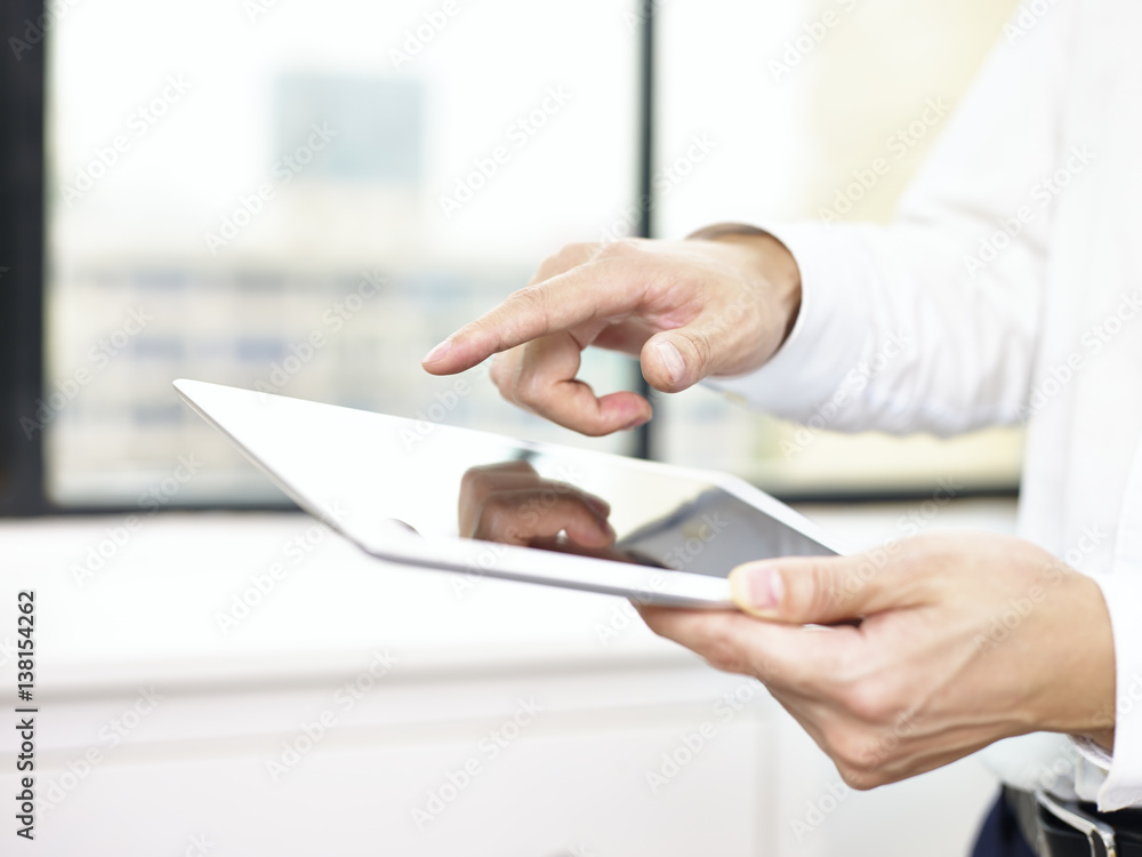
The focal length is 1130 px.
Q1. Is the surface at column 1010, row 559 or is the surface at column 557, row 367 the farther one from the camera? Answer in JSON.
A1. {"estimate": "surface at column 557, row 367"}

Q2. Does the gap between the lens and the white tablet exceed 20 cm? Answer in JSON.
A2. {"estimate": true}

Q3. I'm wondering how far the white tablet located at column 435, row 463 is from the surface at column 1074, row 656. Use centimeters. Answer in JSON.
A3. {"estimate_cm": 23.8}

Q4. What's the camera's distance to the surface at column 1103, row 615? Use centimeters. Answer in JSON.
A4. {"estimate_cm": 38.9}

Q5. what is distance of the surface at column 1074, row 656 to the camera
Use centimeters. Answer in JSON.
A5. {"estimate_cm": 38.5}

